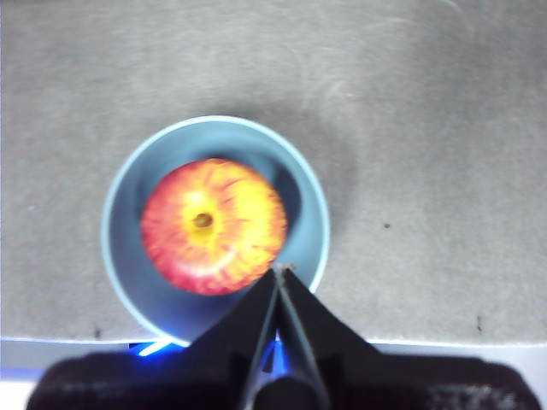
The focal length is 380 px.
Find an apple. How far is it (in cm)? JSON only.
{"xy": [214, 219], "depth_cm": 19.1}
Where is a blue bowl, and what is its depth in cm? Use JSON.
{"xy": [175, 313], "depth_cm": 21.3}
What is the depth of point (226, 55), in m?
0.257
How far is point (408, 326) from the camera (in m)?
0.238
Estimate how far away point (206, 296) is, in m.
0.233
